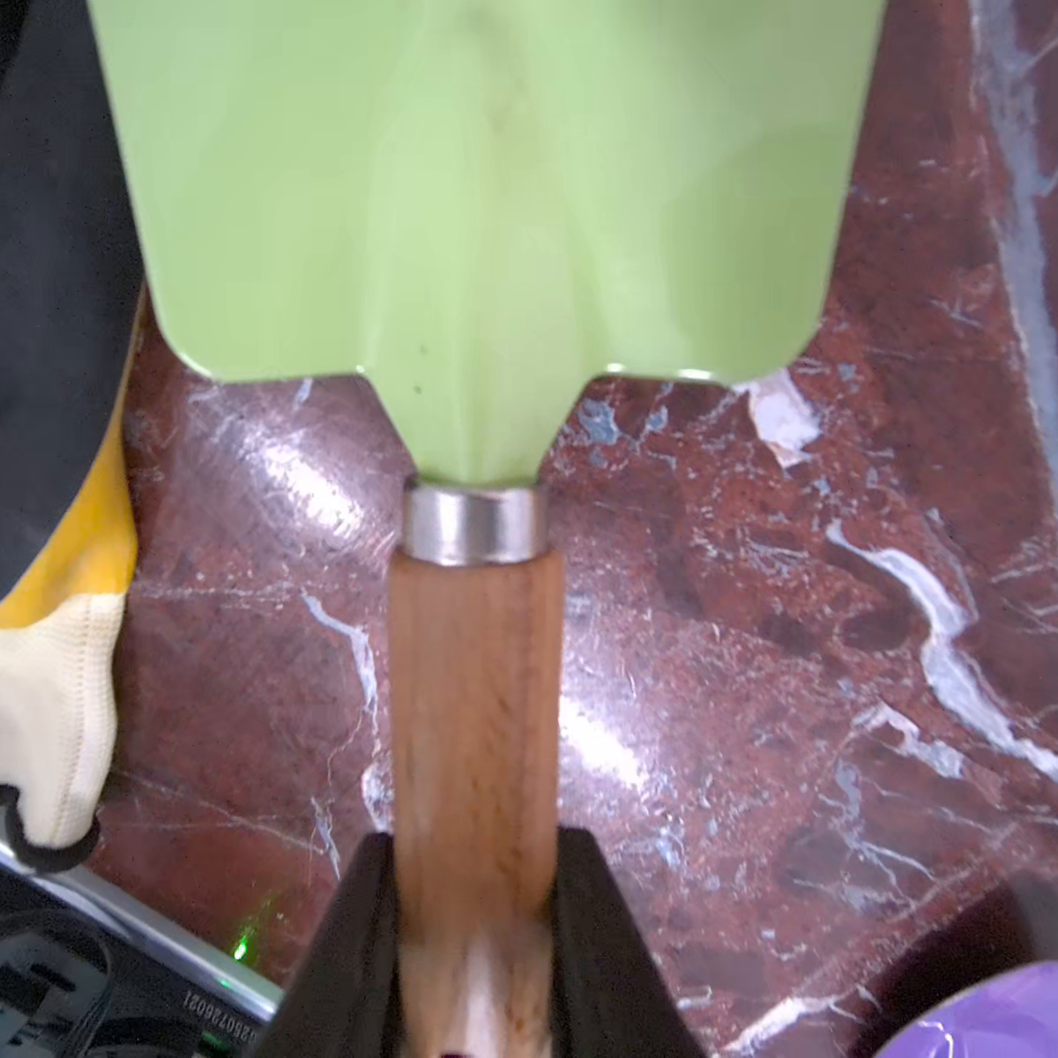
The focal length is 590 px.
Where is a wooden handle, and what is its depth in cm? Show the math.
Location: (472, 622)
Edge pixels: (395, 805), (555, 805)
Span in pixels = 555 − 395 = 160 px
Real span ≈ 1.9 cm
Depth = focal length × real span / span in pixels = 590 × 1.9 / 160 = 7.0 cm
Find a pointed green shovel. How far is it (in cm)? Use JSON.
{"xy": [607, 211], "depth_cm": 6.6}
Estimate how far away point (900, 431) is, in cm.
13.2
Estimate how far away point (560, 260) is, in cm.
6.6
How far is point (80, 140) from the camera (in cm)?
9.0
